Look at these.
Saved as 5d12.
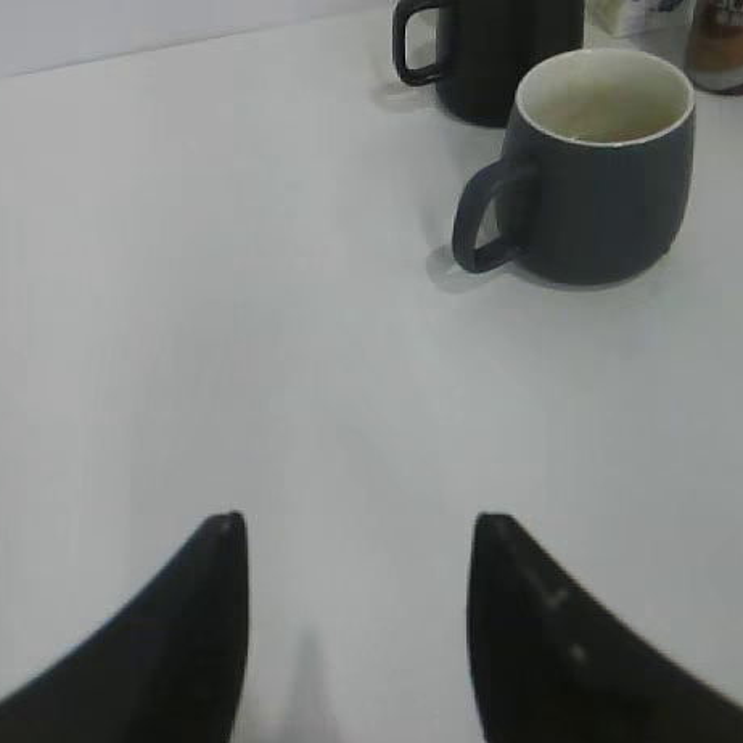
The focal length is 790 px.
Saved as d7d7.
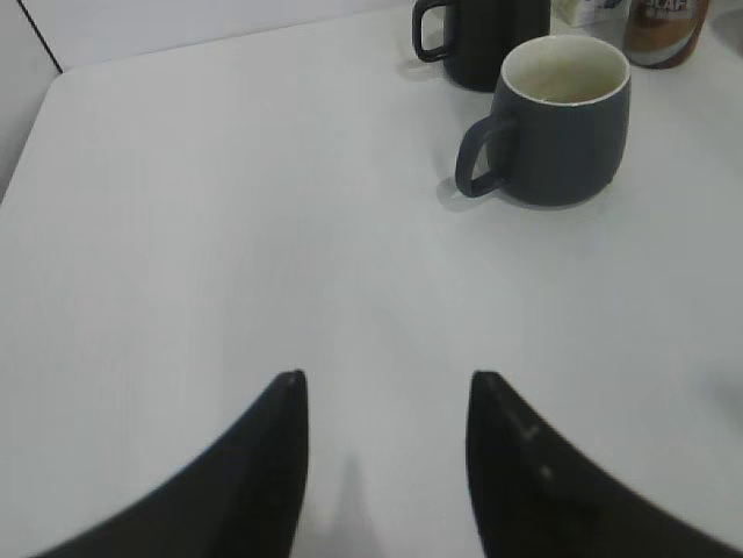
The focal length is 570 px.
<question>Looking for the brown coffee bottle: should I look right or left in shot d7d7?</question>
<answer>Right.</answer>
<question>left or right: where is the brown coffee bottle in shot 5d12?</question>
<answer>Right.</answer>
